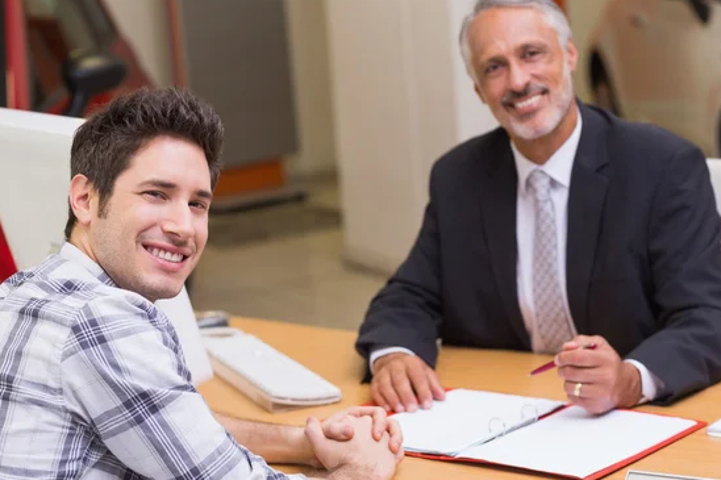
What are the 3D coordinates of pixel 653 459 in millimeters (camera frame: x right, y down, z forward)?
(426, 320, 1879)

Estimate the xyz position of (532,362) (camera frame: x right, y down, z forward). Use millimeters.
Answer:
(335, 239, 2516)

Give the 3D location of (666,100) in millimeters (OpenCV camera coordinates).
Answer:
(1537, -701, 6476)

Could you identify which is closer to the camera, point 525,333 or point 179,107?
point 179,107

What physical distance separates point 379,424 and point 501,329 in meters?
0.85

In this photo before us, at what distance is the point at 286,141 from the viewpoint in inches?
353

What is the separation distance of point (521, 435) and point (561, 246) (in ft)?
2.46

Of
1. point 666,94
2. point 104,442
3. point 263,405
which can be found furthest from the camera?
point 666,94

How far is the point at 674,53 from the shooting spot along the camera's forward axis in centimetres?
625

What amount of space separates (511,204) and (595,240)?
223mm

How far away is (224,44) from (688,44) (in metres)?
3.57

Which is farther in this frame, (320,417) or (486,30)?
(486,30)

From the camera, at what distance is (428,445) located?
6.69ft

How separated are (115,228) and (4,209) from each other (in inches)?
33.9

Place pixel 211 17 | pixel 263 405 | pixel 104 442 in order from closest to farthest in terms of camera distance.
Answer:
1. pixel 104 442
2. pixel 263 405
3. pixel 211 17

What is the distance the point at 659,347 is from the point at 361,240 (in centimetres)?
450

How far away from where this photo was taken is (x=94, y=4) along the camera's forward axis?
5229 mm

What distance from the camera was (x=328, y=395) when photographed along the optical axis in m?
2.36

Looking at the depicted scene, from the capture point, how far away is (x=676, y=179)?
258 centimetres

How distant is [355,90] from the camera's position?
6488mm

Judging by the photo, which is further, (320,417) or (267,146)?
(267,146)

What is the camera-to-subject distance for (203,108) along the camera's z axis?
174 cm

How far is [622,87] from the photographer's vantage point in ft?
22.8
